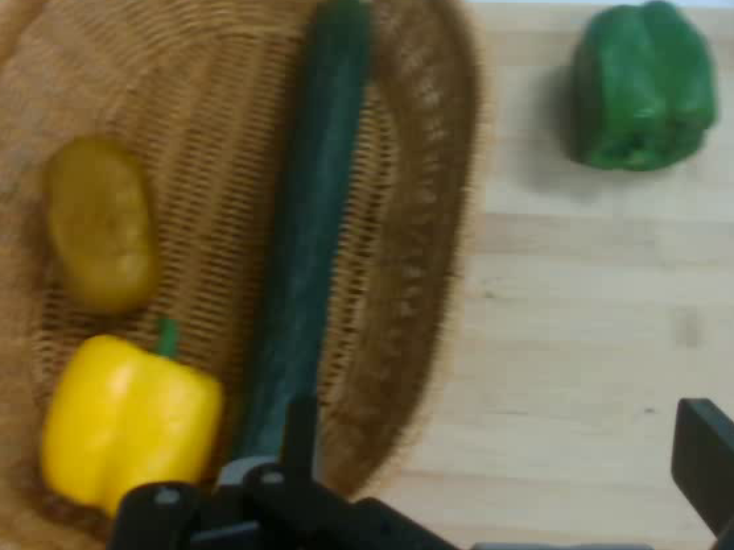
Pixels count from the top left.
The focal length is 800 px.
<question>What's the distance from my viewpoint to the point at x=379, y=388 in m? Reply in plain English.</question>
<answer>It's about 0.385 m away.</answer>
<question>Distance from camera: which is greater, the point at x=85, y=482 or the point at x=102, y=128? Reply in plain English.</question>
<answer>Farther: the point at x=102, y=128</answer>
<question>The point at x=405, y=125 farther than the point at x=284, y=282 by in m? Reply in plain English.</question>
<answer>Roughly 0.060 m.</answer>
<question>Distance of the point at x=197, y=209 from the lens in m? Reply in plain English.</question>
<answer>0.434 m, roughly.</answer>
